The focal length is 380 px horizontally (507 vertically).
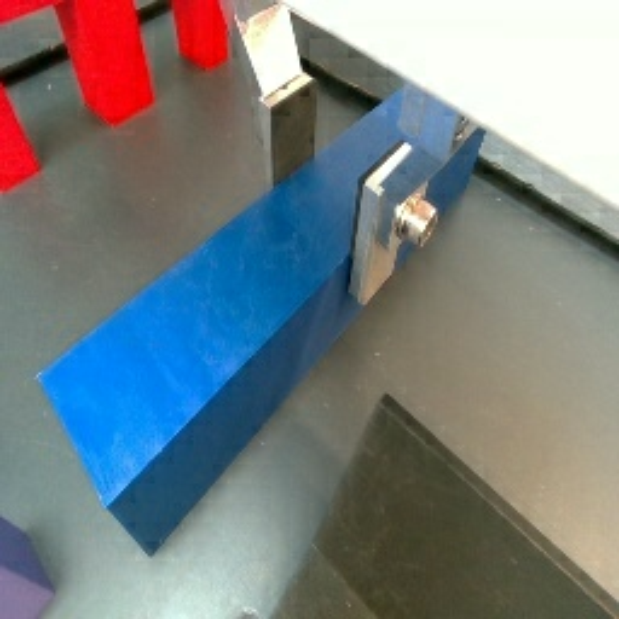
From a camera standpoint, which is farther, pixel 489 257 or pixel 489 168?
pixel 489 168

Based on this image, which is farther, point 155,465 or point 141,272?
point 141,272

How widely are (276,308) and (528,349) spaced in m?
0.11

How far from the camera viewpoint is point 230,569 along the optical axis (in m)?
0.11

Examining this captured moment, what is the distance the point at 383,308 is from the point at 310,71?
0.16 meters

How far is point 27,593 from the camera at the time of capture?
0.324ft

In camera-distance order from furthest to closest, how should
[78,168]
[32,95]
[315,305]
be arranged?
[32,95]
[78,168]
[315,305]

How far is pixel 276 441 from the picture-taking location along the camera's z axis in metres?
0.13

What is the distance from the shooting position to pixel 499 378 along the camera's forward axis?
5.89 inches

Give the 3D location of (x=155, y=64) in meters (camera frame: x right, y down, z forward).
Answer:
(-0.100, -0.127, 0.257)

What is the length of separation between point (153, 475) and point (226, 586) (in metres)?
0.03

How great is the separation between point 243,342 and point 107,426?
0.04 meters

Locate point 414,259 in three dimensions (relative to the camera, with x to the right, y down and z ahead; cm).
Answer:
(5.3, -1.8, 17.8)

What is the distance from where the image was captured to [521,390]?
14.7cm

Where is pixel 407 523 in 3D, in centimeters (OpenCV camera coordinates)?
(2.7, 4.1, 9.8)

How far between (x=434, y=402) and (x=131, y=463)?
4.13 inches

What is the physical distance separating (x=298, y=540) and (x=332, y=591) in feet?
0.06

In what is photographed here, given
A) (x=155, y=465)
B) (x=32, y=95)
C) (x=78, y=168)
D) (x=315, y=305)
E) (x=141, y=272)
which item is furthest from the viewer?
(x=32, y=95)

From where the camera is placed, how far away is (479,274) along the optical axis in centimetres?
17.6

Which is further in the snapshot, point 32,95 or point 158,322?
point 32,95

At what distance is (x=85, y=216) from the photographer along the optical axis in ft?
0.60

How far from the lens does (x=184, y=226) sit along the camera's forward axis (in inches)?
7.19

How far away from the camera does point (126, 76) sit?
0.21 m
